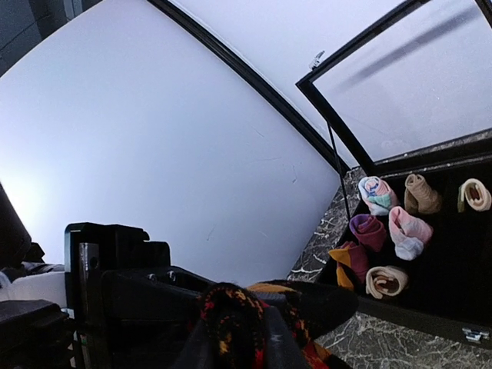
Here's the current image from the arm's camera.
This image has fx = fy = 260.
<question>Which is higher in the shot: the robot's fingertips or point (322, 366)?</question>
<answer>the robot's fingertips</answer>
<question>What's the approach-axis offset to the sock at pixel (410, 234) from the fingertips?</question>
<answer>roughly 18.1 centimeters</answer>
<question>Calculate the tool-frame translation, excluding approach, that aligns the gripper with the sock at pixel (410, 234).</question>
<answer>right: 23.2 centimeters; down: 10.2 centimeters</answer>
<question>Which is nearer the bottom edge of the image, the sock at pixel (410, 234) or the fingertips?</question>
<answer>the fingertips</answer>
